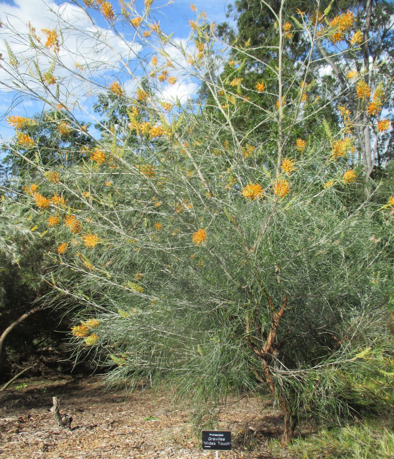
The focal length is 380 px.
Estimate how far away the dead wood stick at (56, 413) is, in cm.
379.7
